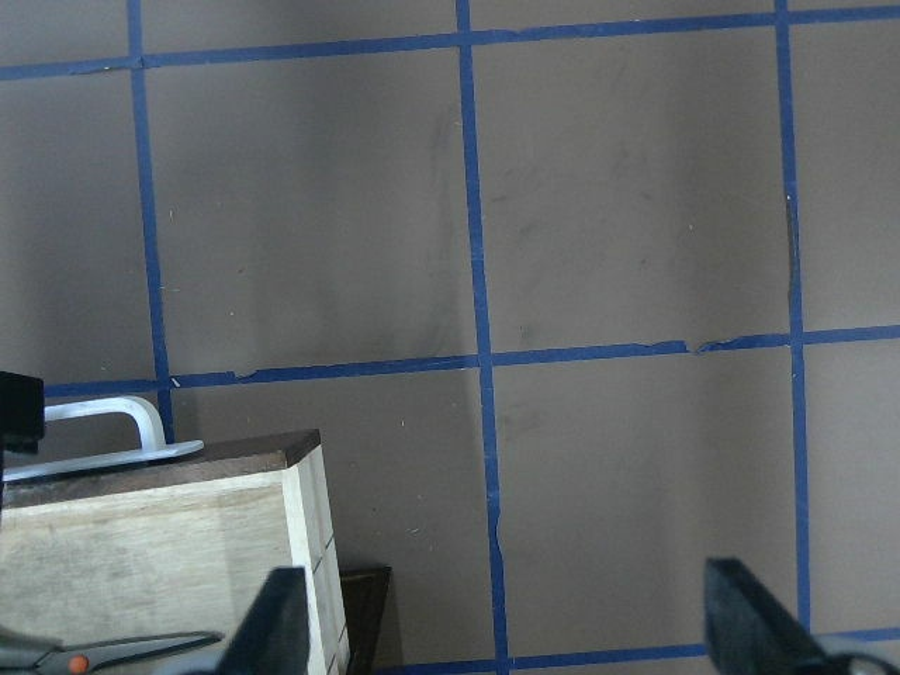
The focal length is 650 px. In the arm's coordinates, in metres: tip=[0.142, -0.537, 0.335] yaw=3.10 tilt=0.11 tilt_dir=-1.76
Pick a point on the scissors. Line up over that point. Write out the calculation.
Scissors: at (23, 654)
Spot straight below the gripper: (466, 418)
Error right in the image ≈ -0.262 m
Error up in the image ≈ -0.118 m
Image right, in the arm's axes = (cos(yaw), sin(yaw)) = (cos(3.10), sin(3.10)) = (-0.999, 0.042)
Image up, in the arm's axes = (-sin(yaw), cos(yaw)) = (-0.042, -0.999)
Move = error right · image right + error up · image up = -0.262 · (-0.999, 0.042) + (-0.118) · (-0.042, -0.999) = (0.267, 0.107) m
Target = tip + move = (0.142, -0.537) + (0.267, 0.107) = (0.409, -0.430) m
Distance to move = √(0.267² + 0.107²) = 0.288 m
Already lined up (within 0.02 m)? 0.288 ≥ 0.02, so no
